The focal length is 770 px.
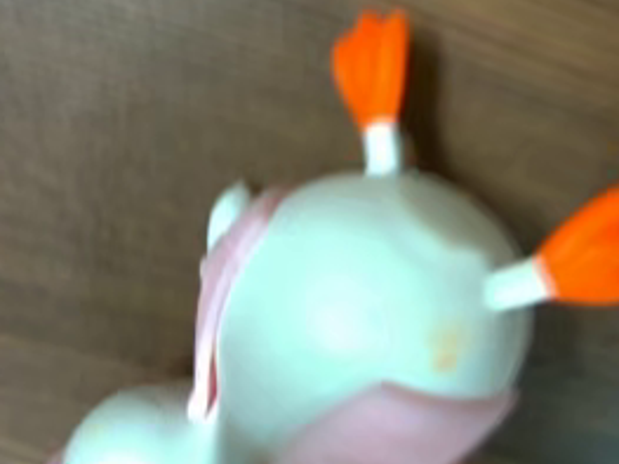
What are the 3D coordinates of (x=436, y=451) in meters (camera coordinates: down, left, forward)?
(0.033, -0.019, 0.112)

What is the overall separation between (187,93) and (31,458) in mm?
97

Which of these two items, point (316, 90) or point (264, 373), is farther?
point (316, 90)

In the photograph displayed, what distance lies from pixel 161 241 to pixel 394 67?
0.063 metres

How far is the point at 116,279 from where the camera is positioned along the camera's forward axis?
6.50 inches

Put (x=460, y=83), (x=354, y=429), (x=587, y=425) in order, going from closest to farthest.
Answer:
(x=354, y=429) < (x=460, y=83) < (x=587, y=425)

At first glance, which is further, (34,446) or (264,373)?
(34,446)

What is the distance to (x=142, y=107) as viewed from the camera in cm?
14.9

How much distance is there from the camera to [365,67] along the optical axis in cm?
12.3

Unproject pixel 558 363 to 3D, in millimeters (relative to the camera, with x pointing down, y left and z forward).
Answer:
(28, -53, 156)

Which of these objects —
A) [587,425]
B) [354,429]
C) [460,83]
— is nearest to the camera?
[354,429]

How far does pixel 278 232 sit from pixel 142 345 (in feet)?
0.224

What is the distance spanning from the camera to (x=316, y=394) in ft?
0.368

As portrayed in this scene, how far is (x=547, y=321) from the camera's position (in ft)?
0.499

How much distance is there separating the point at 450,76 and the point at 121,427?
0.083m

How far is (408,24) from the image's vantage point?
13.3cm

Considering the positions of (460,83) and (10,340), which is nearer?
(460,83)

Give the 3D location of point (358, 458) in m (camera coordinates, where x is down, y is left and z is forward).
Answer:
(0.034, -0.008, 0.114)

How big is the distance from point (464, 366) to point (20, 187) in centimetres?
9.6

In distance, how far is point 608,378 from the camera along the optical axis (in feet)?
0.508

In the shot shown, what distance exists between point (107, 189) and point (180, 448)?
5.4 centimetres

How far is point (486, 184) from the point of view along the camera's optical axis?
0.468ft

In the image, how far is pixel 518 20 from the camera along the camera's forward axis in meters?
0.129
